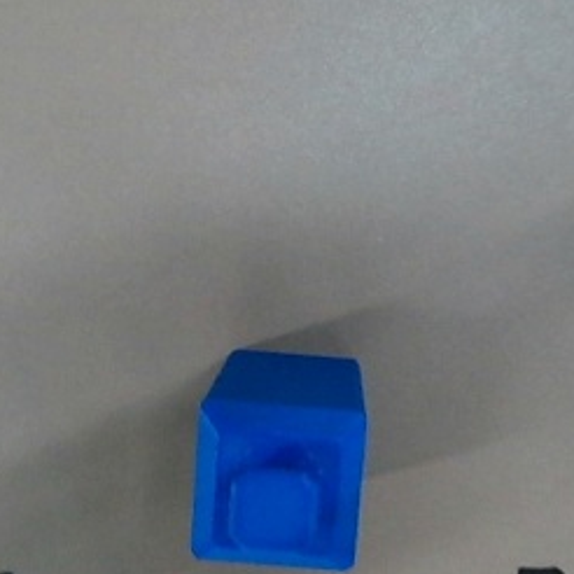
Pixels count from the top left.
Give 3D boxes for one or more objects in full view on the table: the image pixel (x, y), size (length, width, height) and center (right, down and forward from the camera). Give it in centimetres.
1. blue cube: [283, 437], [4.7, 4.6, 7.4], [0.0, 4.8, 28.1] cm

